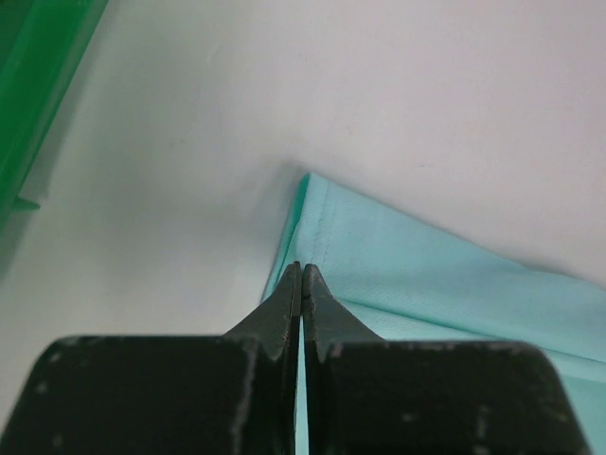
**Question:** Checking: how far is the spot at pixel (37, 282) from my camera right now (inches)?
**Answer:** 6.1 inches

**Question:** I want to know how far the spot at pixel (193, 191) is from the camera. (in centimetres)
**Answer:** 17.4 centimetres

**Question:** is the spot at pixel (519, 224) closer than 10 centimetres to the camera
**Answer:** No

